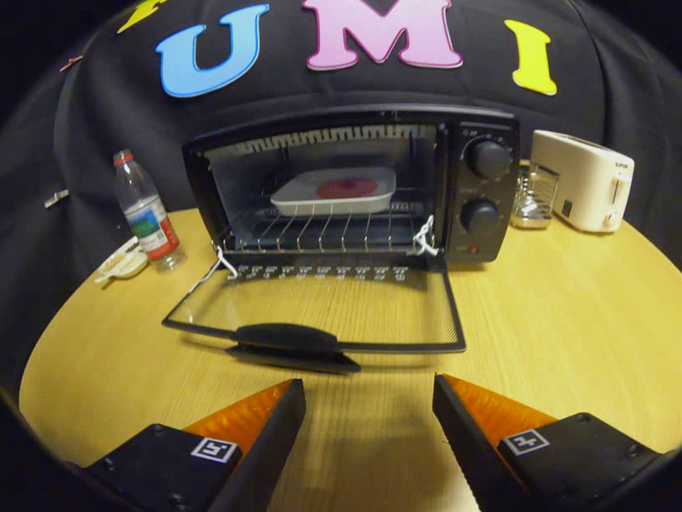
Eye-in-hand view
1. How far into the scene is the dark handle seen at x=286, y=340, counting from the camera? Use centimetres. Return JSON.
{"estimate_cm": 18.6}
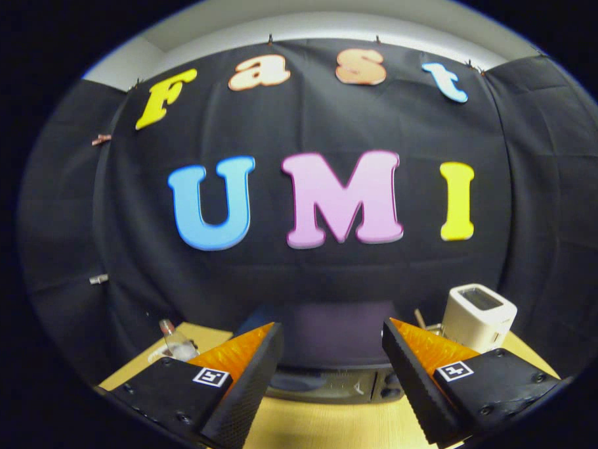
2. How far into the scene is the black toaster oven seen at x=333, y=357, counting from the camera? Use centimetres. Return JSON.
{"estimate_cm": 26.6}
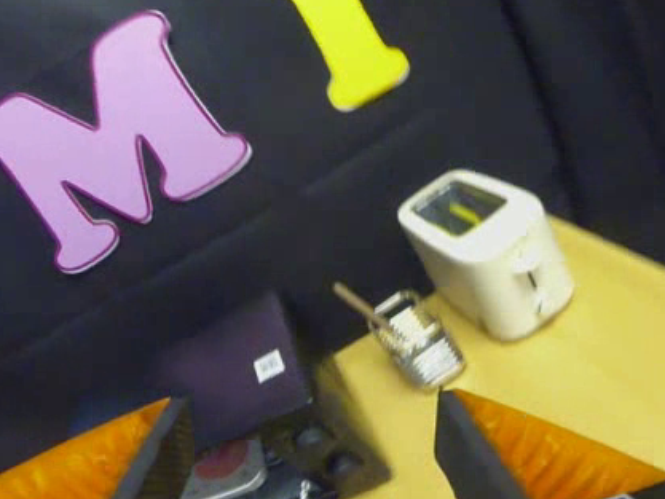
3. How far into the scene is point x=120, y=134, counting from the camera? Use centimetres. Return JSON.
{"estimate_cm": 69.7}
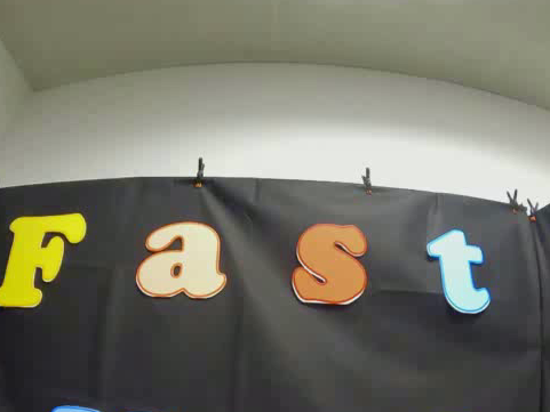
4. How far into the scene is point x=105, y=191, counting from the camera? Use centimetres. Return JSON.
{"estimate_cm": 107.9}
